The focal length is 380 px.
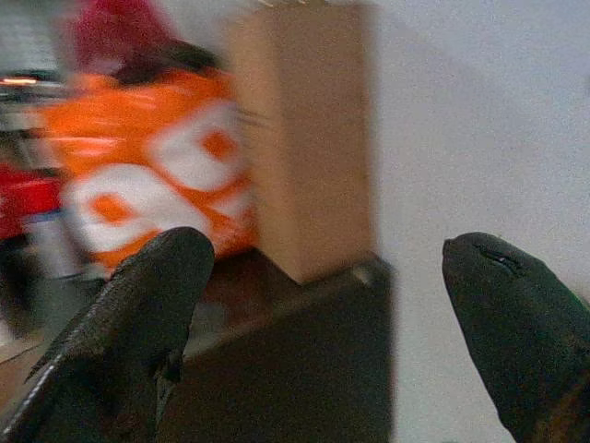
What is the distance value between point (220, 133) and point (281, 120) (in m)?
0.17

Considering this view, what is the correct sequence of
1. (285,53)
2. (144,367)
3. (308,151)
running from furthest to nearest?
1. (308,151)
2. (285,53)
3. (144,367)

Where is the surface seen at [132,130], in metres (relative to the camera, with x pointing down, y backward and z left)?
(-0.139, -0.561, 0.250)

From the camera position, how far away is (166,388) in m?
0.07

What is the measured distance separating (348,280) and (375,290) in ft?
0.19

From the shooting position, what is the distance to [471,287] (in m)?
0.09

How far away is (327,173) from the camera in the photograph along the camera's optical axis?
57.1 centimetres

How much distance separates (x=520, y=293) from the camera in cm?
7.2

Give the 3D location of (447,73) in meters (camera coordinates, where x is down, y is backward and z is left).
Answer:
(-0.177, -0.441, -0.176)

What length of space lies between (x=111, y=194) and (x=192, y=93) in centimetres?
20.1

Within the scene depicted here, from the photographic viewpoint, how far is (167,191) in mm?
606

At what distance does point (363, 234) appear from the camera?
2.154 ft

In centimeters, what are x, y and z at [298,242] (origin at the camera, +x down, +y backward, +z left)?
(3.1, -58.9, 0.1)

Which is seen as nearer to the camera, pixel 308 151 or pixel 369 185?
pixel 308 151

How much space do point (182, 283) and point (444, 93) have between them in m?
0.45

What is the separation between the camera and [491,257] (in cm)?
8.2

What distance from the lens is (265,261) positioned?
68.8 centimetres

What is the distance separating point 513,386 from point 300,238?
1.703 feet

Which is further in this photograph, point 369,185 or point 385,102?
point 369,185

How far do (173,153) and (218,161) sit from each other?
77 millimetres

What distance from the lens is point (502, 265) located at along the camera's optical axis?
0.08 meters

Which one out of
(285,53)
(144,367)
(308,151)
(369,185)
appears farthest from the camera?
(369,185)
